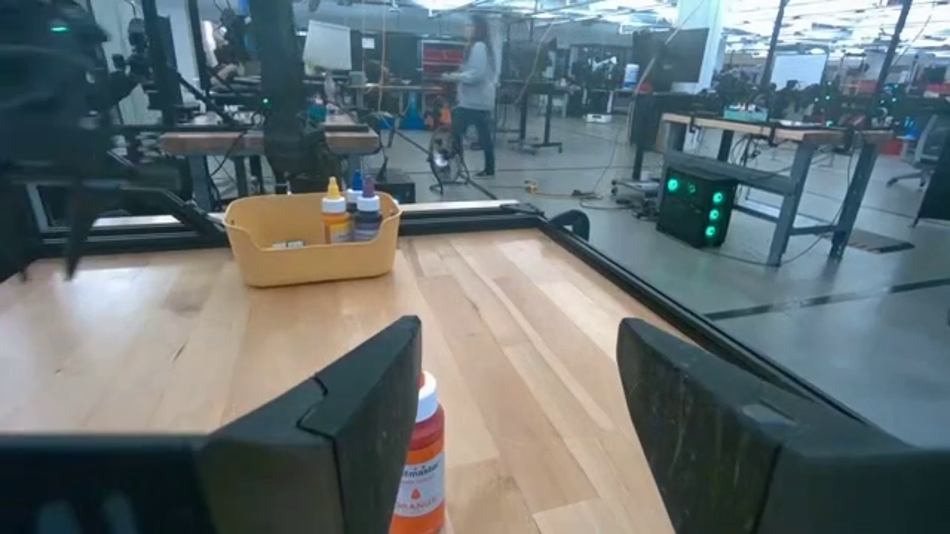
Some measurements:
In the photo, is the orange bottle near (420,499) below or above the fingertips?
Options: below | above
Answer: below
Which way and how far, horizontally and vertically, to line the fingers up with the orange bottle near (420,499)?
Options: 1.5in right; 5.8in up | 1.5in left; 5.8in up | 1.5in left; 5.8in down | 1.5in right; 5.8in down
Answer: 1.5in left; 5.8in down
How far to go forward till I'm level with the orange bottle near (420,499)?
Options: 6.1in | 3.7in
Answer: 3.7in
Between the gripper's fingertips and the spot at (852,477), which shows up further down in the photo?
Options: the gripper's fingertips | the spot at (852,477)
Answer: the spot at (852,477)
